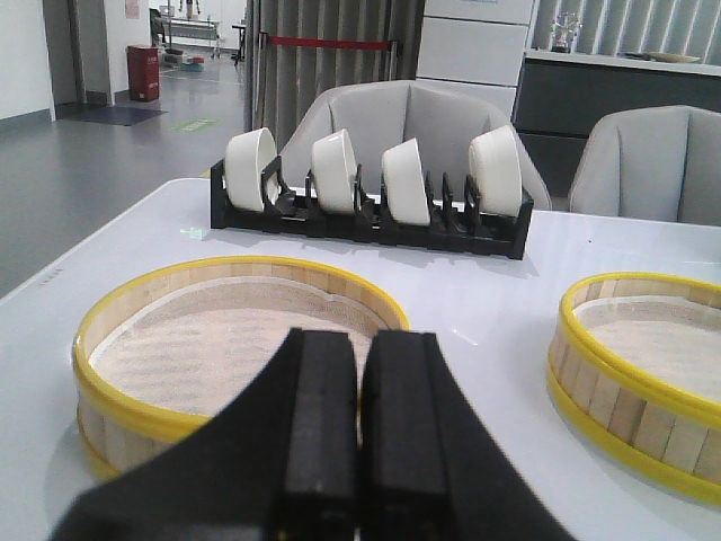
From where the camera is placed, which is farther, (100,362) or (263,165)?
(263,165)

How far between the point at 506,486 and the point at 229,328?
387 mm

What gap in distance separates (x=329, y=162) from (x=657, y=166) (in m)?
0.70

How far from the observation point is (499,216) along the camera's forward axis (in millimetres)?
717

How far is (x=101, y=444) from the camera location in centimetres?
31.5

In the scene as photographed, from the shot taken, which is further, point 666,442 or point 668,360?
point 668,360

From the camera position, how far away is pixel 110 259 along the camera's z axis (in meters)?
0.61

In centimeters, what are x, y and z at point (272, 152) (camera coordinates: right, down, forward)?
(-12.4, -12.9, 76.8)

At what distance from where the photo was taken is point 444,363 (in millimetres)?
101

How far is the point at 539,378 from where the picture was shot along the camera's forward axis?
1.521ft

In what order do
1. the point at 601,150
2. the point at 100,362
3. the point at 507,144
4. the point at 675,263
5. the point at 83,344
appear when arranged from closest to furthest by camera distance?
the point at 83,344, the point at 100,362, the point at 507,144, the point at 675,263, the point at 601,150

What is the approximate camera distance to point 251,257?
1.562 ft

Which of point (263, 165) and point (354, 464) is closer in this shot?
point (354, 464)

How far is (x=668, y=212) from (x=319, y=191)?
71.5 centimetres

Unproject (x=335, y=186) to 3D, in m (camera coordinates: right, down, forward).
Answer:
(-0.033, -0.075, 0.699)

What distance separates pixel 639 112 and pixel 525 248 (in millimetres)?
542

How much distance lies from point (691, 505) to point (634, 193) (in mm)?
795

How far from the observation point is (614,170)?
1.03m

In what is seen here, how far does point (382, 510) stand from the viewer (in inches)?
2.78

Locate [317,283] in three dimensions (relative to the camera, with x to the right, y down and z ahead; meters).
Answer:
(-0.038, 0.033, 0.477)

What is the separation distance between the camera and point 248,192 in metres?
0.70

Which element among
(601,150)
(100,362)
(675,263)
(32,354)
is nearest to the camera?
(100,362)

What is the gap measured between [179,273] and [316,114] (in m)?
0.61
